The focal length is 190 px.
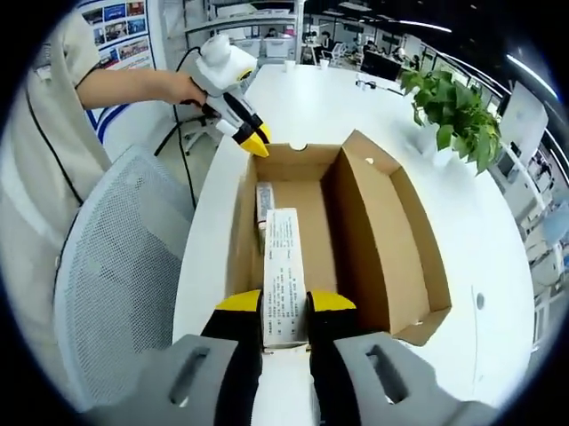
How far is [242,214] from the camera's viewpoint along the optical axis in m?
0.22

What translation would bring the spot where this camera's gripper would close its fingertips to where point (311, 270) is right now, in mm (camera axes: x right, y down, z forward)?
(27, 33, 134)

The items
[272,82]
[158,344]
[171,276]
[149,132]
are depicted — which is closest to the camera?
[158,344]

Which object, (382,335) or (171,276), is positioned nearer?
(382,335)

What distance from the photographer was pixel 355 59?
3.99 m

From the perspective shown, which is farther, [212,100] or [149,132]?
[149,132]

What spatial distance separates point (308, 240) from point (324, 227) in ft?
0.13

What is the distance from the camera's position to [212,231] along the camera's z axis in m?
0.30

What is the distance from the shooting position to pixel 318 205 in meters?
0.33

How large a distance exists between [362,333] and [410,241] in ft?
0.91

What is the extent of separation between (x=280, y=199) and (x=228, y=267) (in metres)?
0.15

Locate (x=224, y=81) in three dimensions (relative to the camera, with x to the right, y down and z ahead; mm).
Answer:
(-78, -165, 189)

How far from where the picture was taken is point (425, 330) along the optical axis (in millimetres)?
129

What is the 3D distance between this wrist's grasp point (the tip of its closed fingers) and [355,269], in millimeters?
137

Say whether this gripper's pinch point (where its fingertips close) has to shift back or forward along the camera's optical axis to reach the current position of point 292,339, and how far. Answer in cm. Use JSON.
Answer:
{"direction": "back", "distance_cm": 4.2}

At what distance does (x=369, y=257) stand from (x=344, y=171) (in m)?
0.14

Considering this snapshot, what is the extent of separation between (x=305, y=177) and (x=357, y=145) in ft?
0.38

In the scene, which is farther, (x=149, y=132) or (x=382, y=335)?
(x=149, y=132)

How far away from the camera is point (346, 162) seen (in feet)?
0.92

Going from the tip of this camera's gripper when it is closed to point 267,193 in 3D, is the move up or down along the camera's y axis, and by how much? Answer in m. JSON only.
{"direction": "up", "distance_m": 0.083}

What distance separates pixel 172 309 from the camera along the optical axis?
251mm

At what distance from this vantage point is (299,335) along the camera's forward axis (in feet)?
0.29

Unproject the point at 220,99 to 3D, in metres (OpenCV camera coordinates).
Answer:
(-0.091, -0.155, 0.219)

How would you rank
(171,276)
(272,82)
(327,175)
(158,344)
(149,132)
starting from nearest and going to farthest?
(158,344) < (171,276) < (327,175) < (272,82) < (149,132)

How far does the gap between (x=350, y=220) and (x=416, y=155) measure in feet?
1.34

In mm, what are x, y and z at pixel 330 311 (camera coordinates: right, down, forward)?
(23, 51, 83)

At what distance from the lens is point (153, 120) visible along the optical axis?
1458 millimetres
